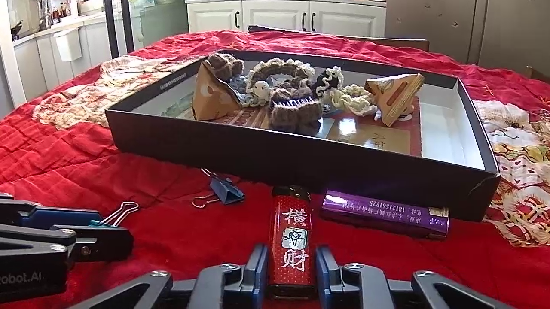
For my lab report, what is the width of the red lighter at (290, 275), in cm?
About 1.8 cm.
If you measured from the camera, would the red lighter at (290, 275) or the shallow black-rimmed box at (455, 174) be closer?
The red lighter is closer to the camera.
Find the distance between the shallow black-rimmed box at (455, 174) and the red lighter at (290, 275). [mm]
Estimated: 117 mm.
